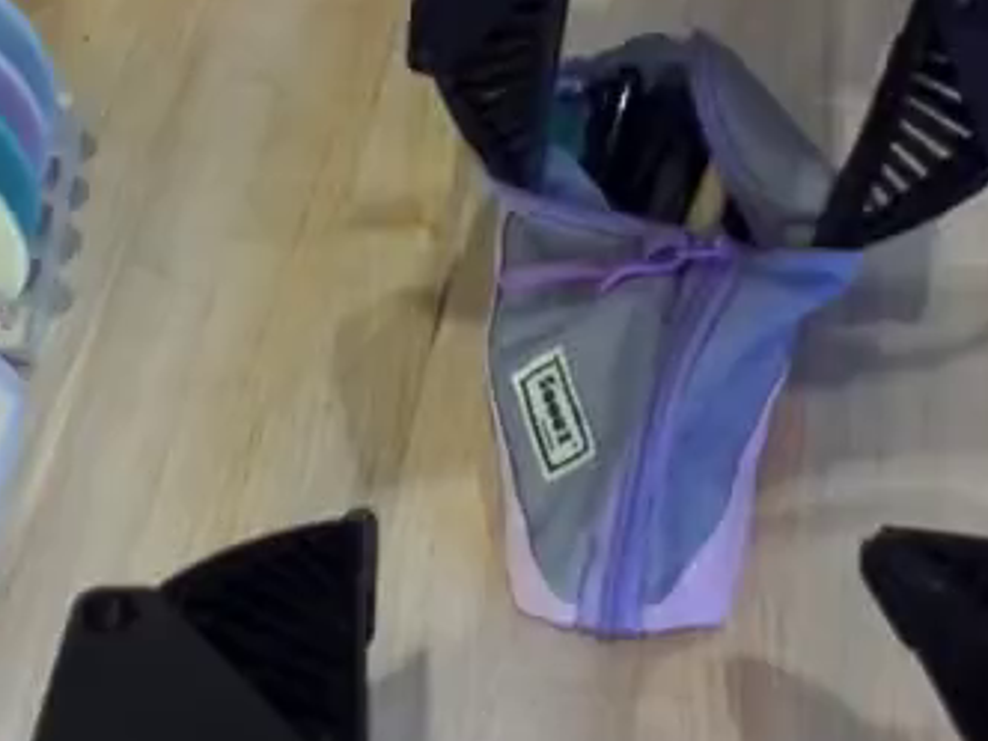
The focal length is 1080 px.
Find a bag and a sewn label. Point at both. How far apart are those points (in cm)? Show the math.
Bag: at (647, 310), depth ~ 31.8 cm
Sewn label: at (543, 382), depth ~ 34.7 cm
Difference in the image plane ~ 3.2 cm
Depth difference = 34.7 - 31.8 = 2.9 cm
Straight-line distance = sqrt(difference in the image plane**2 + depth difference**2) = sqrt(3.2**2 + 2.9**2) = 4.3 cm
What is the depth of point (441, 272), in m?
0.43
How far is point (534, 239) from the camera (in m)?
0.36
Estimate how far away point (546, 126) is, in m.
0.33
